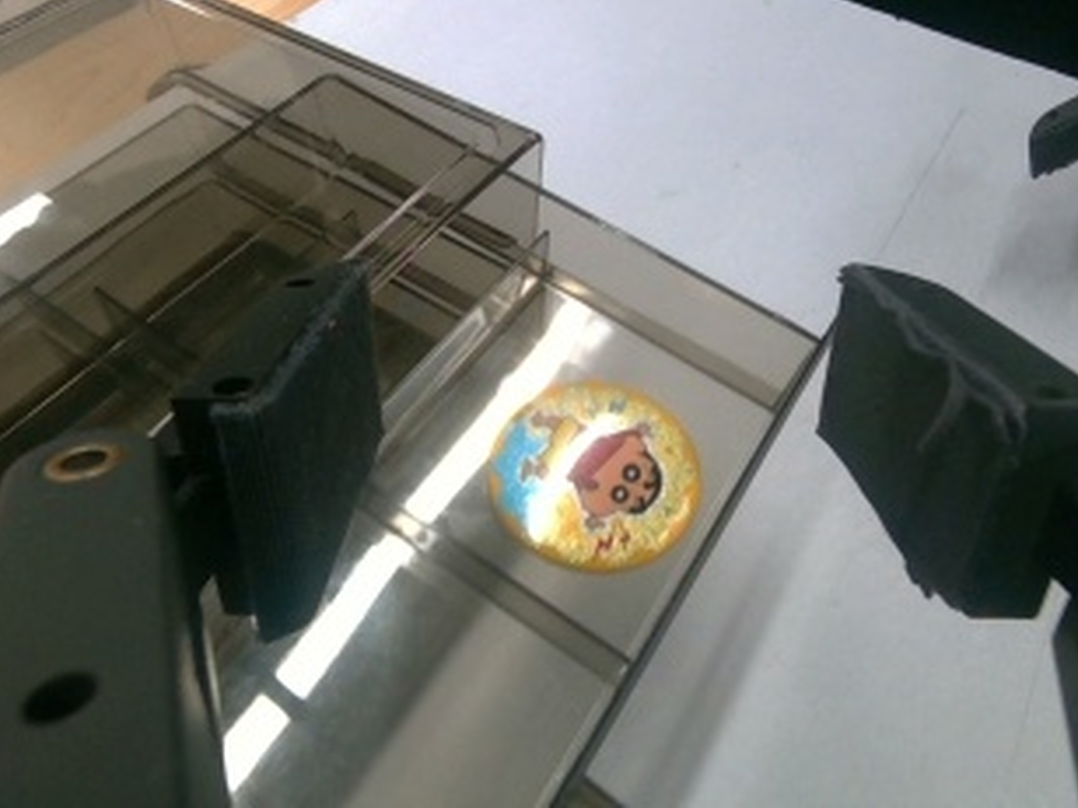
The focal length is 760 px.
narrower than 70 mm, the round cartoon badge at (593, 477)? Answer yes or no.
Yes.
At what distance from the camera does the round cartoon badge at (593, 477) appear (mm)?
About 157 mm from the camera.
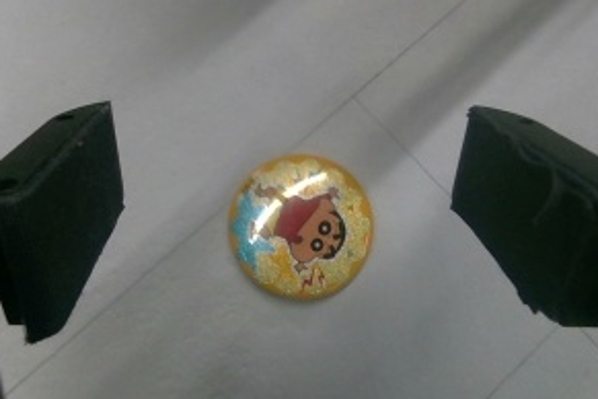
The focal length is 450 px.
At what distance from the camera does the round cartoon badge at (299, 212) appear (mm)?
About 135 mm from the camera.
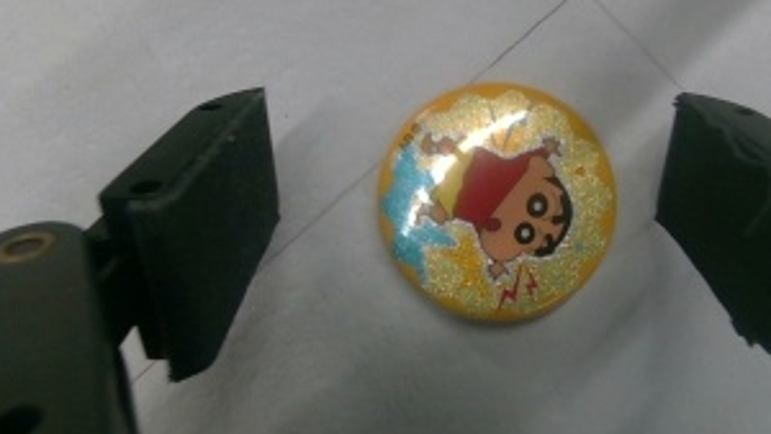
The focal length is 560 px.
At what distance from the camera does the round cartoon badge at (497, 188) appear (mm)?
About 102 mm from the camera.
